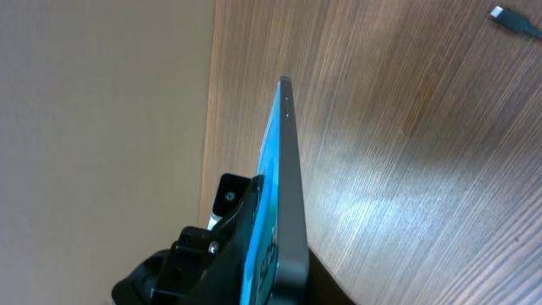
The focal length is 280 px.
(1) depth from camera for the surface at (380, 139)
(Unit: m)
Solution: Roughly 0.354m.
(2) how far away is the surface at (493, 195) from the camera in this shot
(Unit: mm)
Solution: Its depth is about 287mm.
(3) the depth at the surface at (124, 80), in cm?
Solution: Approximately 43.6cm.
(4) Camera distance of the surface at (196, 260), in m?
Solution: Depth: 0.192m.
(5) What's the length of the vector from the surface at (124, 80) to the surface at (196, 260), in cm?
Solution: Just about 35.7cm.
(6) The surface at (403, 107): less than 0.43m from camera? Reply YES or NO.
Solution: YES
